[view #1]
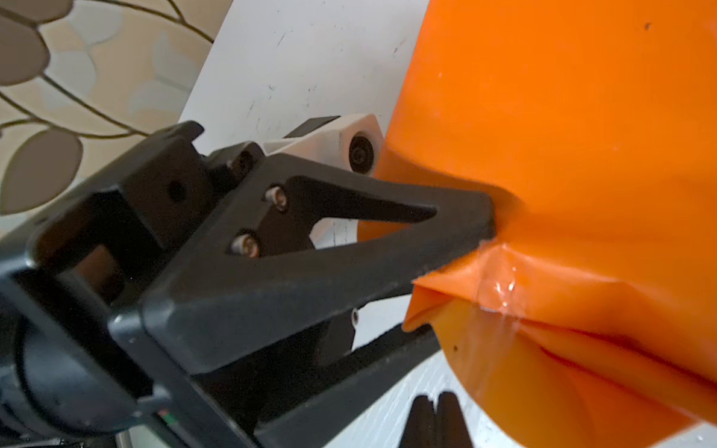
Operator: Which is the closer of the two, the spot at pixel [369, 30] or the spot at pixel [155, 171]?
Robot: The spot at pixel [155, 171].
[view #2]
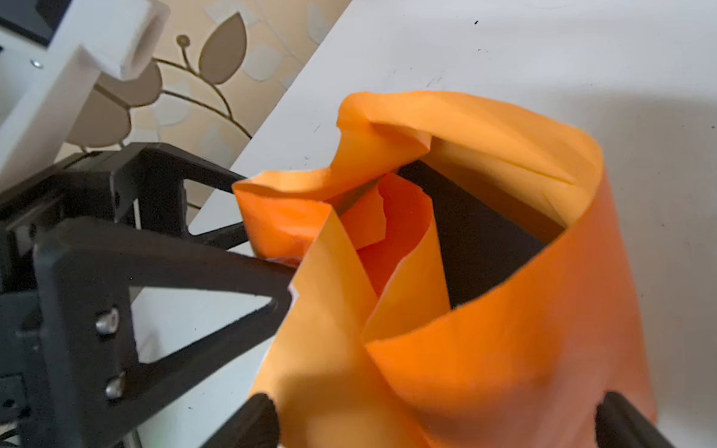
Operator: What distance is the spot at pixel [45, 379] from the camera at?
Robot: Around 15.0 centimeters.
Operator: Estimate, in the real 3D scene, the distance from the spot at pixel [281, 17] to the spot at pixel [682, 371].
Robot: Around 70.5 centimeters.
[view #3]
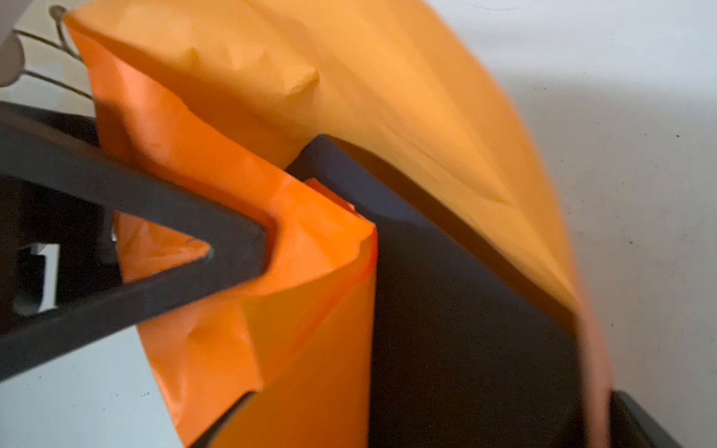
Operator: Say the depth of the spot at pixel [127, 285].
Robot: Around 11.8 centimeters.
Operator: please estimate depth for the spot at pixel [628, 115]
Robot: Around 23.0 centimeters.
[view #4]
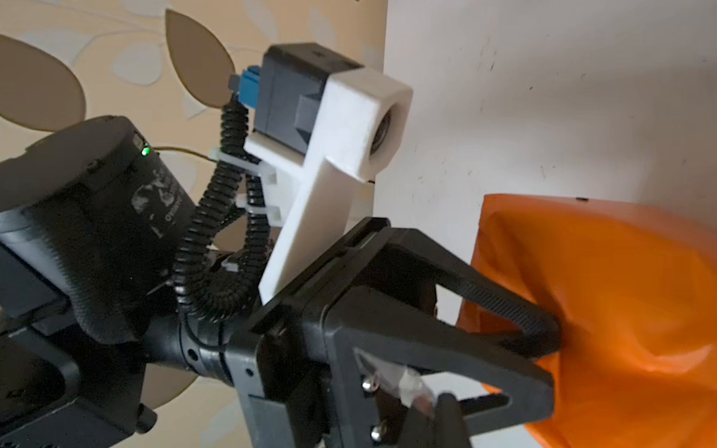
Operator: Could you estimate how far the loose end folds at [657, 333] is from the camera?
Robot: Around 11.3 centimeters.
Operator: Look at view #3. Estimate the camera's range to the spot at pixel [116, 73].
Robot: Around 11.5 centimeters.
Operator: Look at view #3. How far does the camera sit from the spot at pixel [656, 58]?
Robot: Around 23.7 centimeters.
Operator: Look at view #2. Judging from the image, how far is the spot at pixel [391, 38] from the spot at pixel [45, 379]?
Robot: Around 49.5 centimeters.
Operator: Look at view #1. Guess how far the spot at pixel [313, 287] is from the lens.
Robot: Around 10.1 centimeters.
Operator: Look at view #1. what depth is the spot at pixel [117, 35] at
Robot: Around 51.1 centimeters.
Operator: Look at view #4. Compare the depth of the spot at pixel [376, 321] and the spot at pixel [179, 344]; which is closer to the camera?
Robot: The spot at pixel [376, 321].
